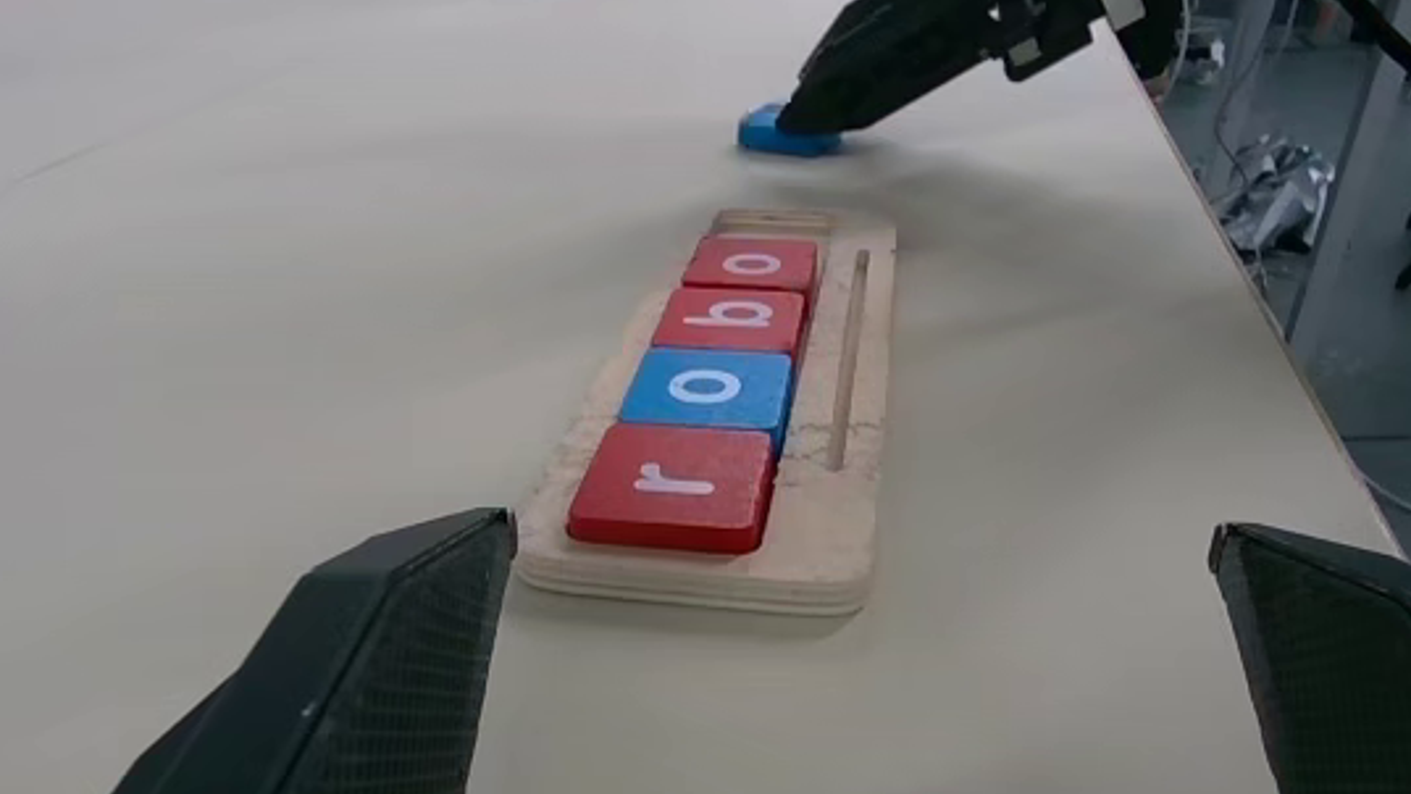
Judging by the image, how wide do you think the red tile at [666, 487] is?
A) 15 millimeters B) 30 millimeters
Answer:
B
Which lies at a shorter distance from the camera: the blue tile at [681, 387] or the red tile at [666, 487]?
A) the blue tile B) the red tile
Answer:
B
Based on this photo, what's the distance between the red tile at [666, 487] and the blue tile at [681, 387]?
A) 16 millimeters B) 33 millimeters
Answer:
B
